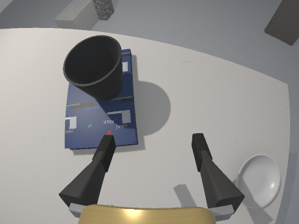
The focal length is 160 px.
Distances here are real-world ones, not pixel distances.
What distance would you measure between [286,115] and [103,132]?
360 millimetres

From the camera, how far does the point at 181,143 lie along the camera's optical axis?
0.247 meters

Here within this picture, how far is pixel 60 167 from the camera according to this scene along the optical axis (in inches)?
9.59

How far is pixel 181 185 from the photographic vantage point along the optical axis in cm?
22.5

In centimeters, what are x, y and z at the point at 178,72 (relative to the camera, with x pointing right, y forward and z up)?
(5.5, 29.0, 7.5)

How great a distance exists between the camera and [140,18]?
1414 mm

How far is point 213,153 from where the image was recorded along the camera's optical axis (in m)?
0.237

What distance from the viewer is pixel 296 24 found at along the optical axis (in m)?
0.962

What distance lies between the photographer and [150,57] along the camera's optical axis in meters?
0.305

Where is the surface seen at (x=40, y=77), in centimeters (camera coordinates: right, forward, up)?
(-26.4, 31.1, 7.7)

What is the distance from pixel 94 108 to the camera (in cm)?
25.5

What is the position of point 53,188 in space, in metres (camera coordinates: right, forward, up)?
(-0.177, 0.230, -0.141)

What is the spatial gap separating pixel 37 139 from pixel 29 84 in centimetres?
14.6

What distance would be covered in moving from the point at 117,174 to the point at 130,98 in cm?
12.6

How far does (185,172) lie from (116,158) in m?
0.111

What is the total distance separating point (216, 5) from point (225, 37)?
24.15 inches

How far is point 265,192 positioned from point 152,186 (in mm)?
199

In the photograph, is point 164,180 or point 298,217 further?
point 298,217

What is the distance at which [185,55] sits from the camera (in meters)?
0.303
